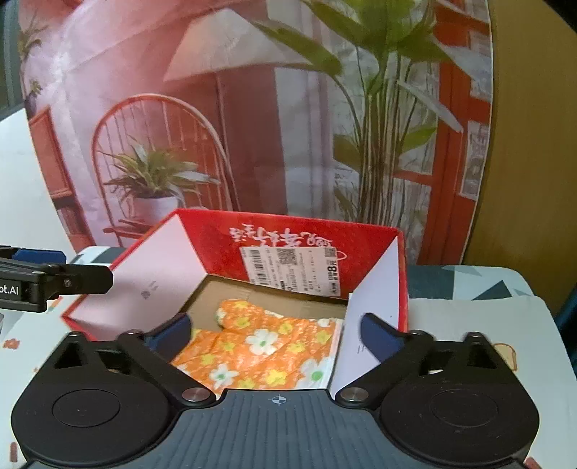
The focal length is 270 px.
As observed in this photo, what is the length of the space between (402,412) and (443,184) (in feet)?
1.618

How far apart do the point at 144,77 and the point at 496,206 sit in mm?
747

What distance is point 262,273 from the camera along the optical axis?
14.60 inches

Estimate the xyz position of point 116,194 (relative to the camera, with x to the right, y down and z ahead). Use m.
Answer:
(-0.429, -0.155, 0.621)

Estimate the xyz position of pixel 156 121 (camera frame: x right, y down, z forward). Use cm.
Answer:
(-25.2, -27.3, 47.8)

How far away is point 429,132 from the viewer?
1.228 ft

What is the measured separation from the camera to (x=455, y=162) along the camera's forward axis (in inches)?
15.26

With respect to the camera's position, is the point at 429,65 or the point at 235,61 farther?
the point at 235,61

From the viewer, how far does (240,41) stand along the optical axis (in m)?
0.355

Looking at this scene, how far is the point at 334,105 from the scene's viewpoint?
0.399m

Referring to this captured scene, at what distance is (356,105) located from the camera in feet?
1.275

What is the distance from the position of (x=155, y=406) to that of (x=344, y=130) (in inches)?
18.47

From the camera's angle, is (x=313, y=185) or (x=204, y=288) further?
(x=313, y=185)

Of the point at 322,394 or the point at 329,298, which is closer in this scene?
the point at 322,394

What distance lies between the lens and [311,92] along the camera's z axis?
0.394 m

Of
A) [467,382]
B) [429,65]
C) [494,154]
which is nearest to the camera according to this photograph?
[467,382]

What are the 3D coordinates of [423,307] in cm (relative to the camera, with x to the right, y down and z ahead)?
(20.7, 7.9, 33.4)

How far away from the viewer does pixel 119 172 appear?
0.576 metres

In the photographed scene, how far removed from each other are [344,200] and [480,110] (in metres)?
0.324

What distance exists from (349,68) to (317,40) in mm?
70

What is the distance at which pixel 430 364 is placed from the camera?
0.234 feet

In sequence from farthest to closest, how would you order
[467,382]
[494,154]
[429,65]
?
[494,154] → [429,65] → [467,382]

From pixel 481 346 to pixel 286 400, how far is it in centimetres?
6.7
